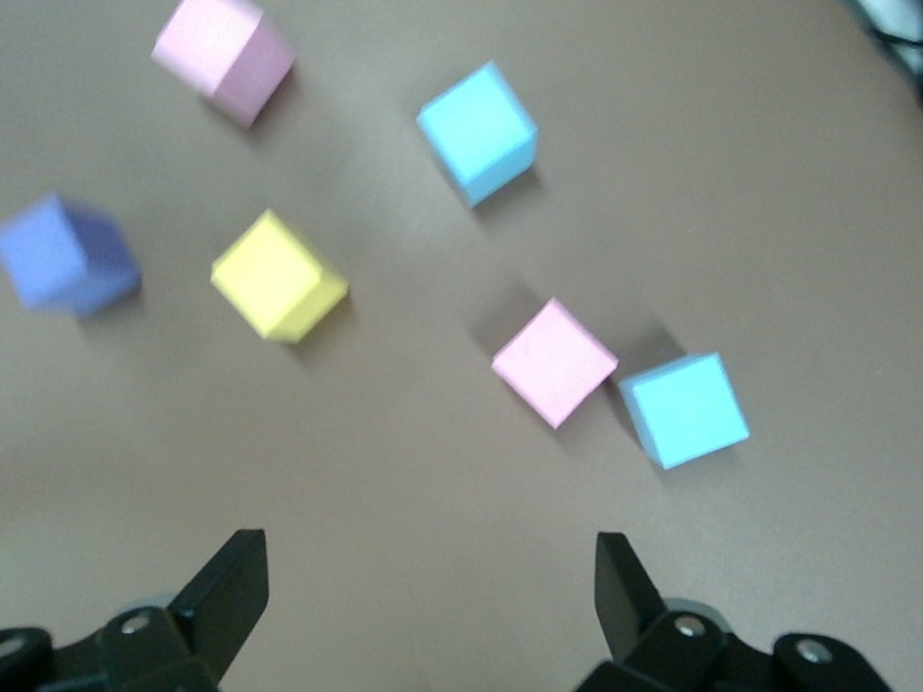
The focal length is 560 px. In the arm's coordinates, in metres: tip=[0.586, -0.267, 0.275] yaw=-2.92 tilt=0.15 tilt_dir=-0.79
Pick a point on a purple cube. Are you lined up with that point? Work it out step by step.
Purple cube: pixel (65, 258)
Where the gripper would land: (482, 443)
Offset right in the image ≈ -0.308 m
Offset up in the image ≈ 0.146 m
Image right, in the arm's axes = (cos(yaw), sin(yaw)) = (cos(-2.92), sin(-2.92)) = (-0.976, -0.220)
Image up, in the arm's axes = (-sin(yaw), cos(yaw)) = (0.220, -0.976)
Move = offset right · image right + offset up · image up = -0.308 · (-0.976, -0.220) + 0.146 · (0.220, -0.976) = (0.333, -0.075) m
New position = tip + move = (0.586, -0.267) + (0.333, -0.075) = (0.919, -0.342) m
Length of the move = √(0.333² + (-0.075)²) = 0.341 m
Lined up (within 0.02 m)? 0.341 ≥ 0.02, so no
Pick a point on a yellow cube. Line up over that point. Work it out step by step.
Yellow cube: pixel (277, 281)
Where the gripper would land: (482, 443)
Offset right in the image ≈ -0.140 m
Offset up in the image ≈ 0.123 m
Image right, in the arm's axes = (cos(yaw), sin(yaw)) = (cos(-2.92), sin(-2.92)) = (-0.976, -0.220)
Image up, in the arm's axes = (-sin(yaw), cos(yaw)) = (0.220, -0.976)
Move = offset right · image right + offset up · image up = -0.140 · (-0.976, -0.220) + 0.123 · (0.220, -0.976) = (0.164, -0.089) m
New position = tip + move = (0.586, -0.267) + (0.164, -0.089) = (0.750, -0.356) m
Length of the move = √(0.164² + (-0.089)²) = 0.187 m
Lined up already (within 0.02 m)? 0.187 ≥ 0.02, so no
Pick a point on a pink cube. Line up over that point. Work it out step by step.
Pink cube: pixel (553, 361)
Where the gripper would land: (482, 443)
Offset right in the image ≈ 0.052 m
Offset up in the image ≈ 0.063 m
Image right, in the arm's axes = (cos(yaw), sin(yaw)) = (cos(-2.92), sin(-2.92)) = (-0.976, -0.220)
Image up, in the arm's axes = (-sin(yaw), cos(yaw)) = (0.220, -0.976)
Move = offset right · image right + offset up · image up = 0.052 · (-0.976, -0.220) + 0.063 · (0.220, -0.976) = (-0.037, -0.073) m
New position = tip + move = (0.586, -0.267) + (-0.037, -0.073) = (0.549, -0.340) m
Length of the move = √((-0.037)² + (-0.073)²) = 0.082 m
Lined up already (within 0.02 m)? 0.082 ≥ 0.02, so no
